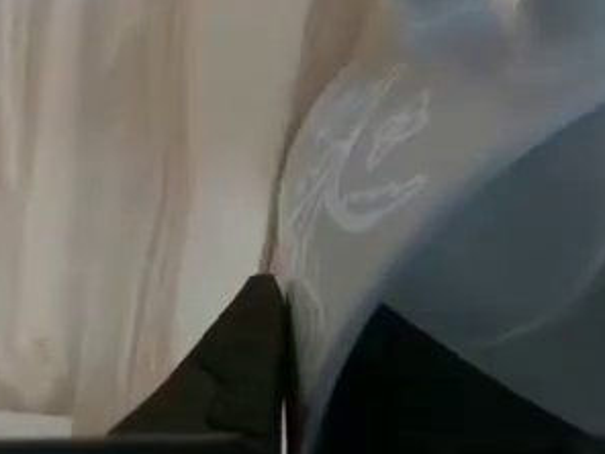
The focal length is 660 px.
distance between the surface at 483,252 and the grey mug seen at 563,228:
18 mm
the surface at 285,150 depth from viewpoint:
149 mm
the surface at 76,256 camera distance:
150 mm
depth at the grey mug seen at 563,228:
152 mm
